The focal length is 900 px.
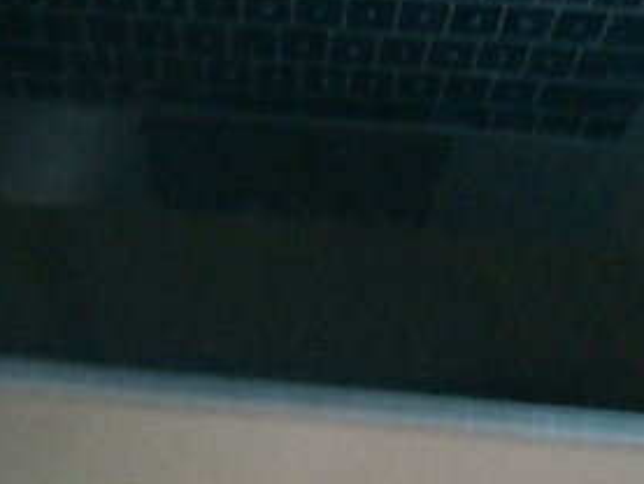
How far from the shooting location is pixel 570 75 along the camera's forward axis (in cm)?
21.1

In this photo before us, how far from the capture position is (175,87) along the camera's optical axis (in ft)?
0.634

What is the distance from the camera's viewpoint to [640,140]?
0.631 ft

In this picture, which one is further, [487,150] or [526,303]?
[487,150]

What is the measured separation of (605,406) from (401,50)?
10.7 centimetres

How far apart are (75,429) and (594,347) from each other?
28.9cm

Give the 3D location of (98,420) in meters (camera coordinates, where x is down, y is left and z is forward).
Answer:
(0.076, 0.097, 0.382)

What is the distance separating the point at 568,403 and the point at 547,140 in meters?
0.071

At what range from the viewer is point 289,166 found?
0.175 meters

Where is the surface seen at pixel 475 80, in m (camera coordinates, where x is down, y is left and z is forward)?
(-0.036, -0.034, 0.206)

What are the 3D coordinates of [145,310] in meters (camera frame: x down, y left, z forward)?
(0.011, 0.028, 0.142)

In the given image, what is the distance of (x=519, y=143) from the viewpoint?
0.618ft

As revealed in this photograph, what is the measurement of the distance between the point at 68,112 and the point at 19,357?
0.068m

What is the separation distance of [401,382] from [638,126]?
9.3cm

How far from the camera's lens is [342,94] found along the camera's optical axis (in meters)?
0.197

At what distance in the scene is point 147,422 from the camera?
382 mm

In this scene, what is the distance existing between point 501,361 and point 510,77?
88 millimetres

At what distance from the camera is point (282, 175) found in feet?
0.568

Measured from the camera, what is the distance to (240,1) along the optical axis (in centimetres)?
22.6
